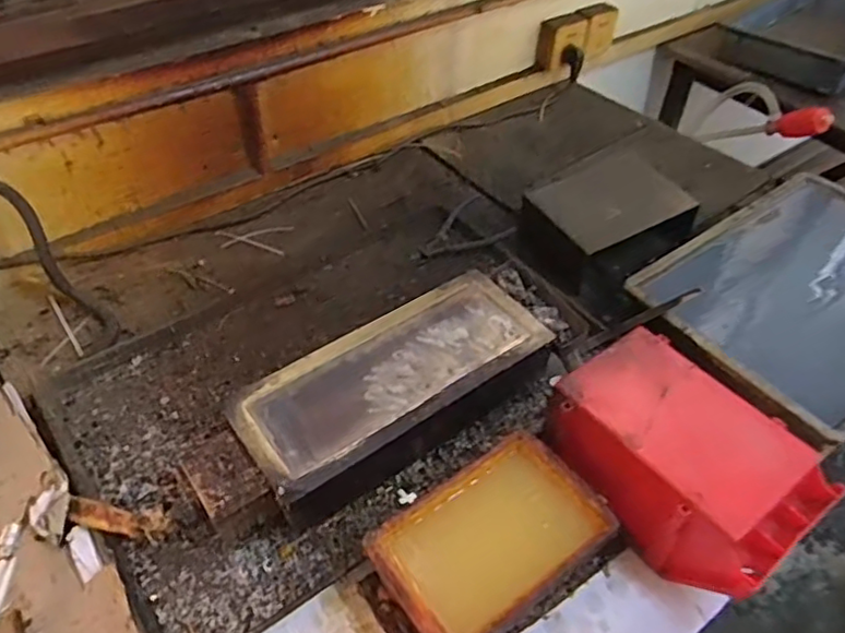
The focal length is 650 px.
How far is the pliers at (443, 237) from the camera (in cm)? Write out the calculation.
Edge pixels: (418, 256), (516, 226)
Actual size across the view ≈ 14.7 cm
Apparent size = √((516 - 418)² + (256 - 226)²) = 102 px
Distance from the camera = focal length × actual size / apparent size = 650 × 14.7 / 102 = 93.7 cm
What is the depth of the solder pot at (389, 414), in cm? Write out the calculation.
Edge pixels: (259, 468), (527, 308)
Actual size across the view ≈ 33.9 cm
Apparent size = √((527 - 259)² + (468 - 308)²) = 312 px
Distance from the camera = focal length × actual size / apparent size = 650 × 33.9 / 312 = 70.6 cm
